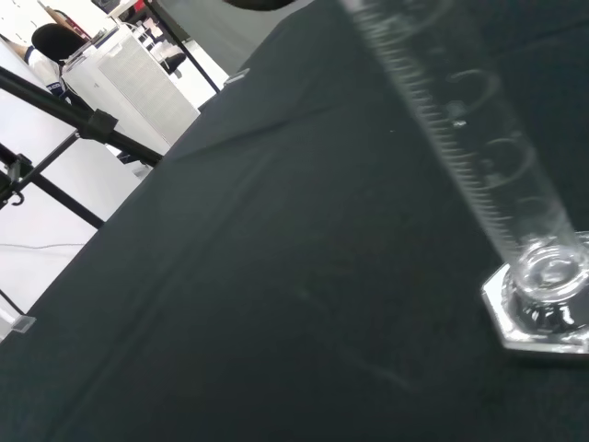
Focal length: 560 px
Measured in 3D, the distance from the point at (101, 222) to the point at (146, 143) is 1767 mm.
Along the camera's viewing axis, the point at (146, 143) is 2785 mm out.
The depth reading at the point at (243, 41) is 2238 mm.
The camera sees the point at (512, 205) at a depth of 198 mm.
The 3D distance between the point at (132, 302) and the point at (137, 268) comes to 53 mm.
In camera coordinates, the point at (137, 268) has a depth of 510 mm.
